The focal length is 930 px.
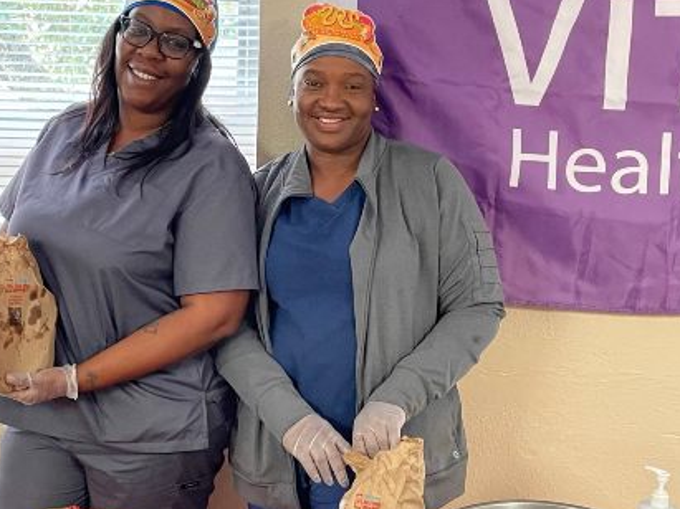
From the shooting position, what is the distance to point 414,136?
86.7 inches

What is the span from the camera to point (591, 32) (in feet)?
7.08

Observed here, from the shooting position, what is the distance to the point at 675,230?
2250 millimetres

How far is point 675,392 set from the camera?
236 centimetres

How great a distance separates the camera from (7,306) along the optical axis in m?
1.65

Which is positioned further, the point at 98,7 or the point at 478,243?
the point at 98,7

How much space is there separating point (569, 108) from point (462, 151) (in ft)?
0.86

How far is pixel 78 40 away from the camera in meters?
2.24

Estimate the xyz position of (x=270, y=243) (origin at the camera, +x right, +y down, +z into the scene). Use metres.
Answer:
(-0.14, -0.02, 1.84)

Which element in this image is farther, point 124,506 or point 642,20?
point 642,20

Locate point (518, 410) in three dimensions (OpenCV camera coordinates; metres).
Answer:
(0.44, 0.39, 2.34)

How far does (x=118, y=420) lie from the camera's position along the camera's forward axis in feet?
5.88

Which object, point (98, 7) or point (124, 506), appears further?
point (98, 7)

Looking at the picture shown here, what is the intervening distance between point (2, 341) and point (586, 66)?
1409mm

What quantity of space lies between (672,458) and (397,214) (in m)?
1.08

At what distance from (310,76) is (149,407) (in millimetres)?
715

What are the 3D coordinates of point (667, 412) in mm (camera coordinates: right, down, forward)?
(813, 396, 2362)

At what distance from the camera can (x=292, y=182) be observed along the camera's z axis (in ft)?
5.99

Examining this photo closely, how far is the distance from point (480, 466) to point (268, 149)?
957 millimetres

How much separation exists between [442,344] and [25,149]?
1.18 m

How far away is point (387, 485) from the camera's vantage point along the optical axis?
136 cm
